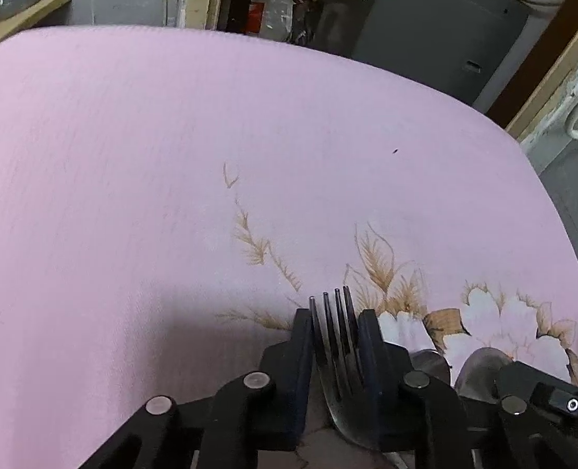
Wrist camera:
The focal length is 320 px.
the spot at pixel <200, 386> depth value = 4 inches
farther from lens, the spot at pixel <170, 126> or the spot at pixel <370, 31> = the spot at pixel <370, 31>
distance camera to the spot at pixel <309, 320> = 4 inches
